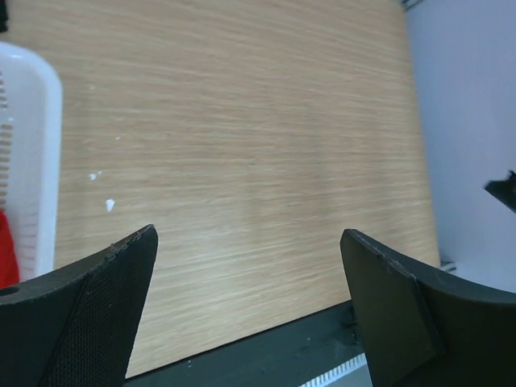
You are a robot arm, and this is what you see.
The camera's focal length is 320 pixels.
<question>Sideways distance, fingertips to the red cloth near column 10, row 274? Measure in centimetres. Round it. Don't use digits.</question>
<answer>left by twenty-five centimetres</answer>
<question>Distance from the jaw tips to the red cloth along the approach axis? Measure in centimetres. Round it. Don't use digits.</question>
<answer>six centimetres</answer>
